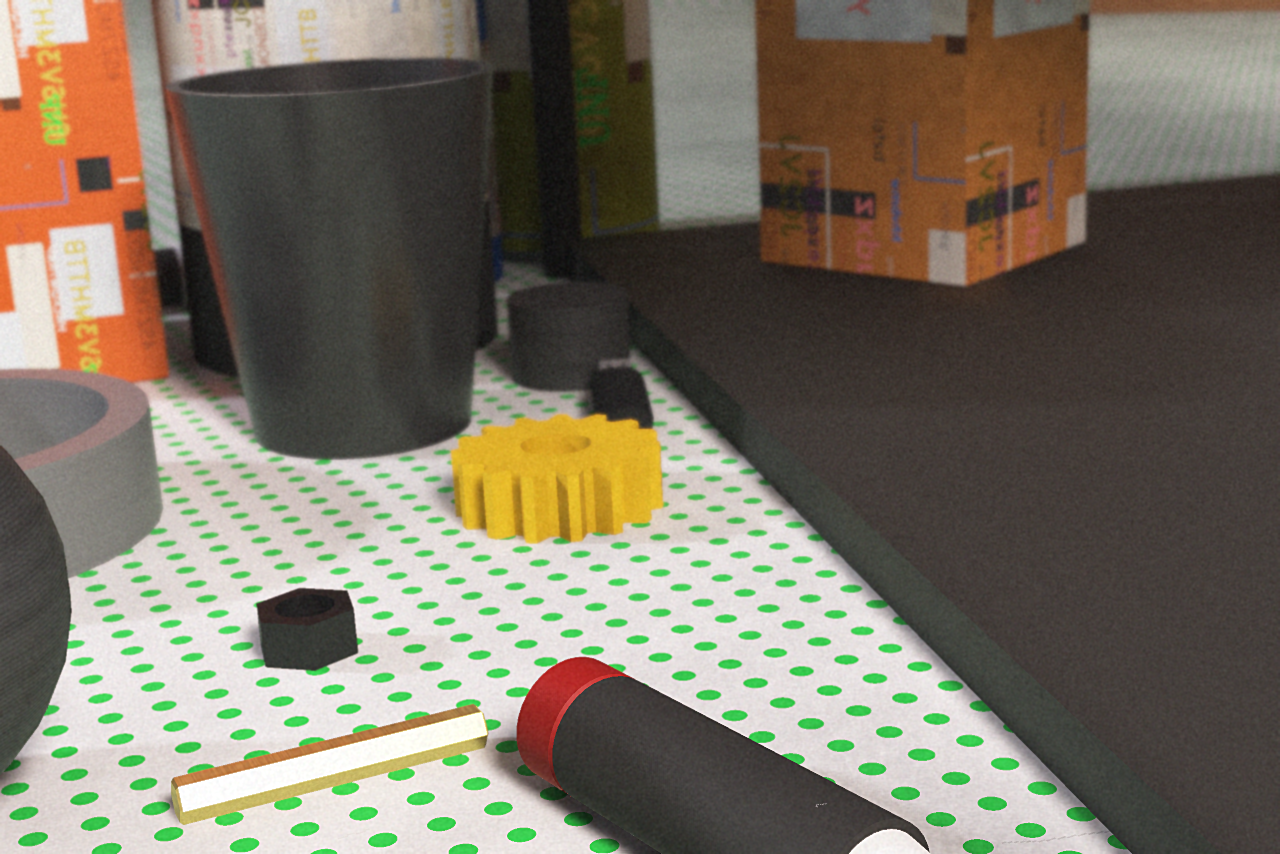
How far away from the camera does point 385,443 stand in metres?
0.43

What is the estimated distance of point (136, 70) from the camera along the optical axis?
53.65 inches

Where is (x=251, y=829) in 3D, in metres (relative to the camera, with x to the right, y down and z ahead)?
(-0.055, 0.057, 0.263)

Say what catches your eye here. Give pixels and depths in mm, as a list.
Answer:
- gear (557, 478): 368 mm
- plug (621, 393): 434 mm

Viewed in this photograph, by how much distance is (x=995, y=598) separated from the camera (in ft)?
0.99

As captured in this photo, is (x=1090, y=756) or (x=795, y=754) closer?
(x=1090, y=756)

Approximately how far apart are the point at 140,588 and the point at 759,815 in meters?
0.17

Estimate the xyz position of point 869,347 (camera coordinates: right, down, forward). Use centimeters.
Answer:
(5.7, -2.0, 45.7)

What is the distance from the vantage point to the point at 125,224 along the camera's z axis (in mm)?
491

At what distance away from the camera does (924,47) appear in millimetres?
502

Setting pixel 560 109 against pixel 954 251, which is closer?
pixel 954 251

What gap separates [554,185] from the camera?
596 mm

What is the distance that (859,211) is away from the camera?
0.53 meters

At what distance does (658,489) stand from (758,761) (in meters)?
0.15

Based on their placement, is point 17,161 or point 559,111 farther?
point 559,111

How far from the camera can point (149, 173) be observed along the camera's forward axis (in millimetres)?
870

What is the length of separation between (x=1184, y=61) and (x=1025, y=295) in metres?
0.67

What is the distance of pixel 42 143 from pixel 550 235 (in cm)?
17.6
